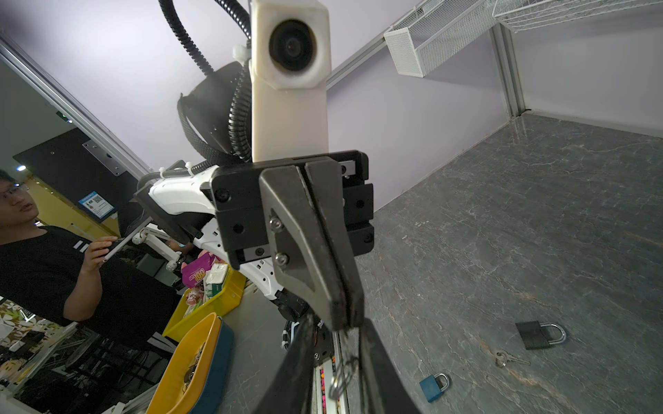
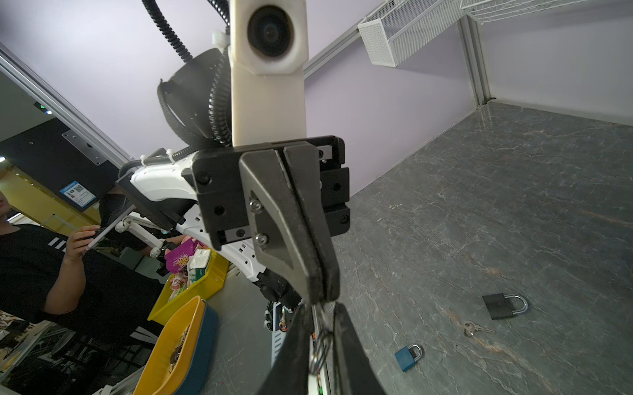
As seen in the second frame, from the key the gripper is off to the left.
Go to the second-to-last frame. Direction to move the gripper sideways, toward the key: right.
